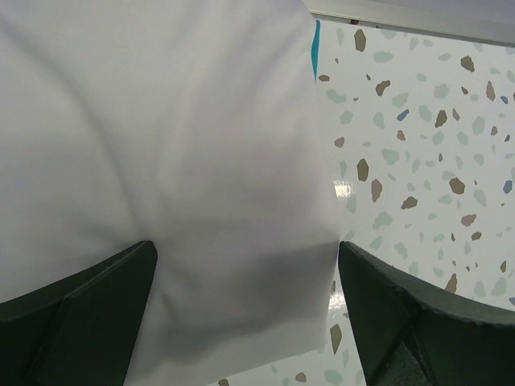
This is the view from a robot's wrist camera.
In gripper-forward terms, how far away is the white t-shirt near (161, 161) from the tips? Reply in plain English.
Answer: Roughly 27 mm ahead of the tips.
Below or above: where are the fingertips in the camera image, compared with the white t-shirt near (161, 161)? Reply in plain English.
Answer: The fingertips appear below the white t-shirt near (161, 161) in the camera image.
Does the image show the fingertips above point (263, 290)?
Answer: Yes.
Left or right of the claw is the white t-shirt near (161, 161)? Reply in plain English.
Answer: Left.
